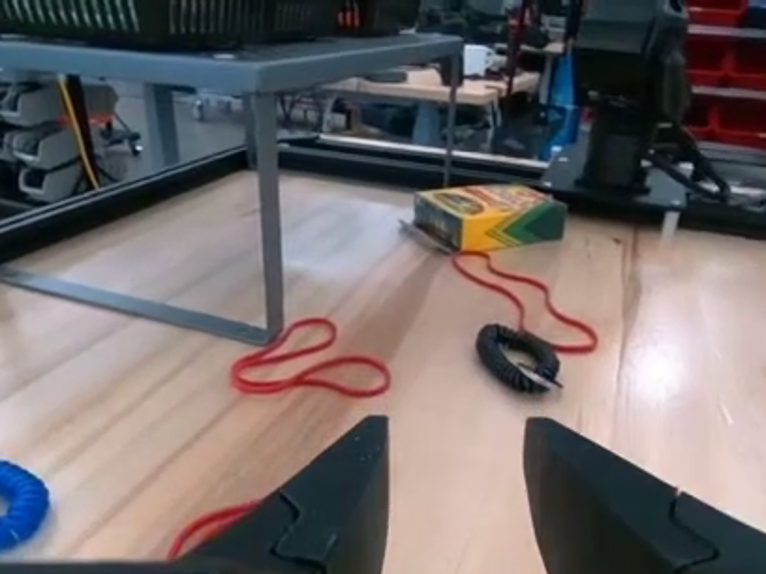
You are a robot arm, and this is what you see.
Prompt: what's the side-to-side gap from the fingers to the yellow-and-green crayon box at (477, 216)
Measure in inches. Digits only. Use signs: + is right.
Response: +1.6

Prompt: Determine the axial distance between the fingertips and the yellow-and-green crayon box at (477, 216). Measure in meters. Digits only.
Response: 0.349

